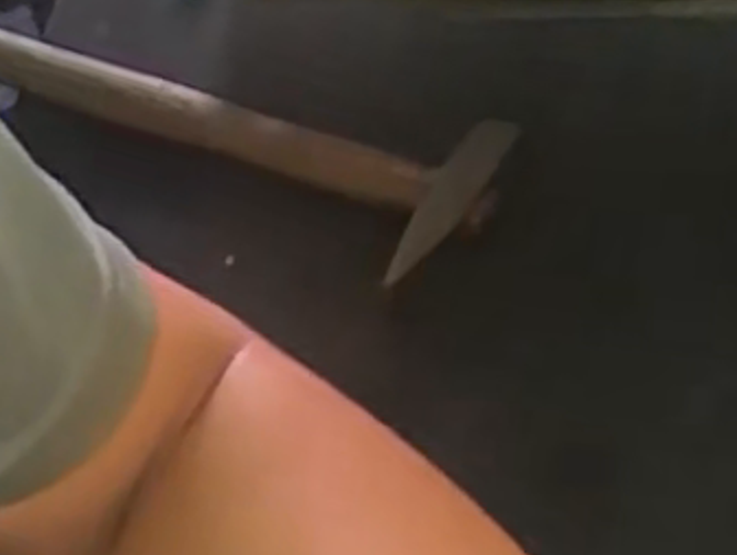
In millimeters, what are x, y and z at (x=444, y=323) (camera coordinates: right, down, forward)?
(28, 16, 466)

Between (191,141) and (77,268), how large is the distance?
230 millimetres

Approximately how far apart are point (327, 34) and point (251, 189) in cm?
11.9

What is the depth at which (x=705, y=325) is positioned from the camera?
470 millimetres

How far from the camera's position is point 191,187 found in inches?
19.77

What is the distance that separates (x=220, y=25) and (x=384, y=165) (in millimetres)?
143

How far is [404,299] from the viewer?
1.555 ft

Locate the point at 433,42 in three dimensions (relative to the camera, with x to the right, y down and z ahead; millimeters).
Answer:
(30, -108, 580)

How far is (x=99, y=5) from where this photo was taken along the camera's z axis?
1.954ft

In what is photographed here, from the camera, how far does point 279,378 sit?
34.6cm

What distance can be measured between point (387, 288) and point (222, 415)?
0.504 ft

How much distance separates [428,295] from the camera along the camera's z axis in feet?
1.559

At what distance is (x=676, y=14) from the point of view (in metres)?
0.566

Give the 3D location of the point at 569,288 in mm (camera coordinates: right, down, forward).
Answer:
(76, 4, 485)

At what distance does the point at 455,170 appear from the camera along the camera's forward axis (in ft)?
1.610

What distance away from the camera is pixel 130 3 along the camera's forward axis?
0.594 meters
